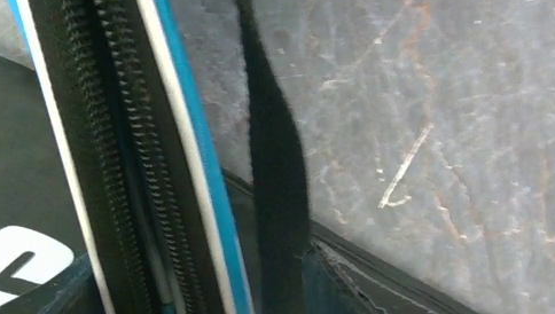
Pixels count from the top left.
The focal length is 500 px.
**Question:** camera to point (16, 156) distance pls
Give it in m.
**Answer:** ~0.242m

**Question:** Compute the depth of point (0, 241) in camera coordinates. Give it in m.
**Answer:** ~0.243m

**Question:** How far off is point (125, 118) from whoever took this picture in m?
**Answer:** ~0.098m

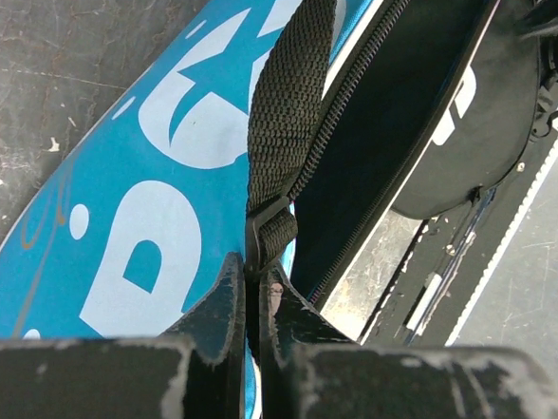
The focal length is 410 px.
**Question:** camera to point (27, 157) distance pls
Give it in m.
**Answer:** ~0.294m

**Question:** Compute the depth of point (498, 274) in camera coordinates. Give it in m.
**Answer:** ~0.513m

**Question:** How far off is point (463, 201) from whoever took this picture in m?
**Answer:** ~0.432m

